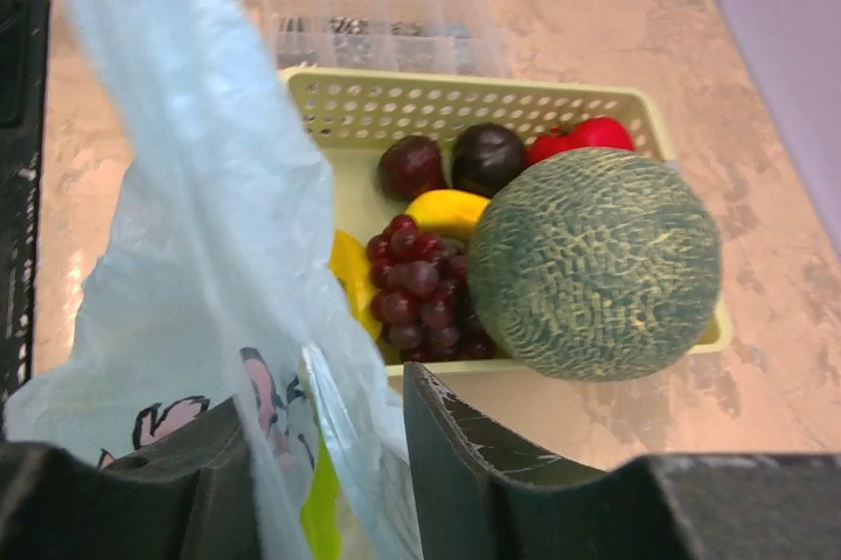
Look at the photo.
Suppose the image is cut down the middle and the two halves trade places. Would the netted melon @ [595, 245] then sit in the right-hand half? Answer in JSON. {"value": "no"}
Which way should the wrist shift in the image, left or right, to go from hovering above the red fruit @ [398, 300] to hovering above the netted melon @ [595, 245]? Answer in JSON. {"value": "right"}
